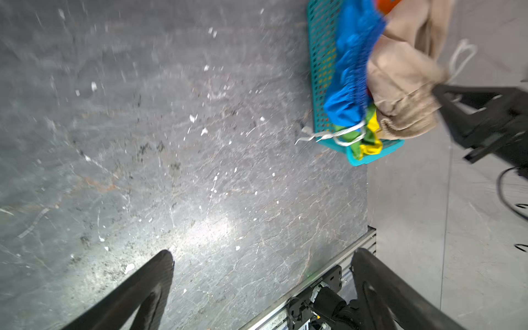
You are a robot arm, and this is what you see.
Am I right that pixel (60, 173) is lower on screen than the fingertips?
No.
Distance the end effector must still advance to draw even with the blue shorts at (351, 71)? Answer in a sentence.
For the fingertips to be even with the blue shorts at (351, 71), the arm must advance 235mm.
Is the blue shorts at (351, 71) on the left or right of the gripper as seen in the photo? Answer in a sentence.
To reach the blue shorts at (351, 71), the hand has to go right.
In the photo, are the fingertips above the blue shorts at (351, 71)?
No.
